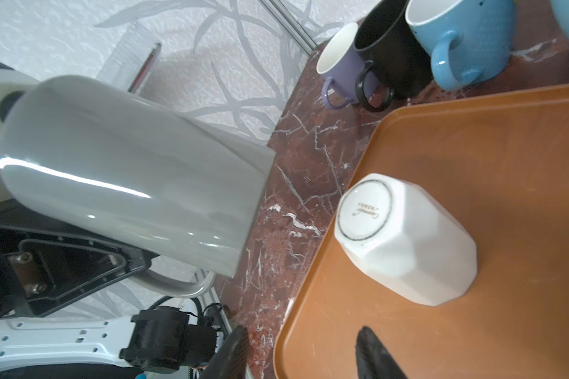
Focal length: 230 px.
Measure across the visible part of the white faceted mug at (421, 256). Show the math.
True size ~ 12.8 cm
Endpoints: (349, 189), (461, 294)
Size in pixels = sqrt((461 - 349)**2 + (294 - 189)**2) = 154 px
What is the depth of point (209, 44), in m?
0.630
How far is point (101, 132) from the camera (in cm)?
10.8
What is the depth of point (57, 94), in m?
0.107
